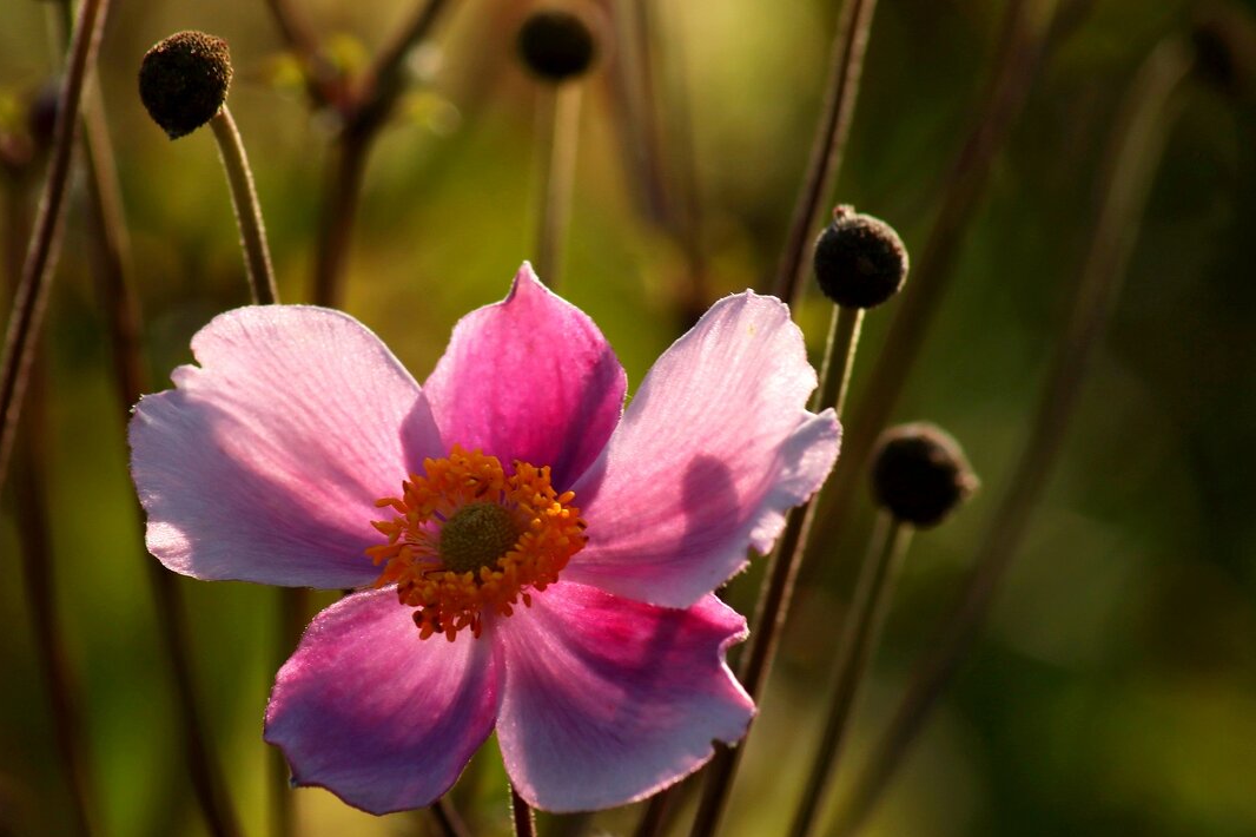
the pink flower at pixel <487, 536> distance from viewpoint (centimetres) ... 22
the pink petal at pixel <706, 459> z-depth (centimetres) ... 21
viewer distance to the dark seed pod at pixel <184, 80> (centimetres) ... 20
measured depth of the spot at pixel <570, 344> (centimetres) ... 23
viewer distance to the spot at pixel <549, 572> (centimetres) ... 22
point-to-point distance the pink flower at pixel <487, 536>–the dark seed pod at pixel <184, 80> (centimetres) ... 5
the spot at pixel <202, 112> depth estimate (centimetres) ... 20
